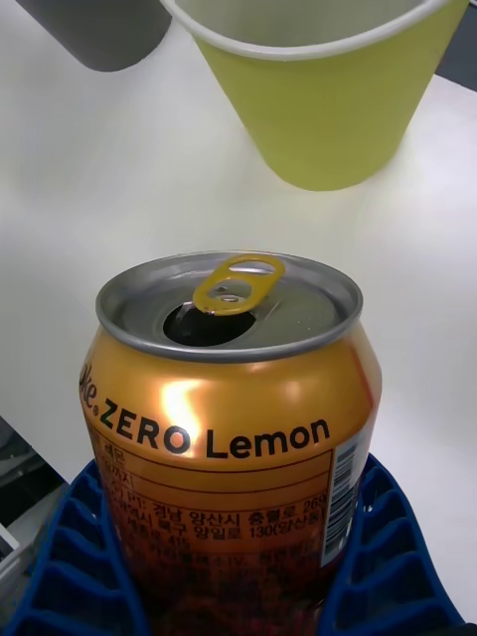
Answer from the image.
The z-distance from the camera to the green bin at 328,99 is 9 in.
The range from the camera to pixel 172,82 is 19 in.
The estimated depth of pixel 315,137 from the camera is 11 in.
From where the picture was taken, pixel 291,177 is about 16 in away.
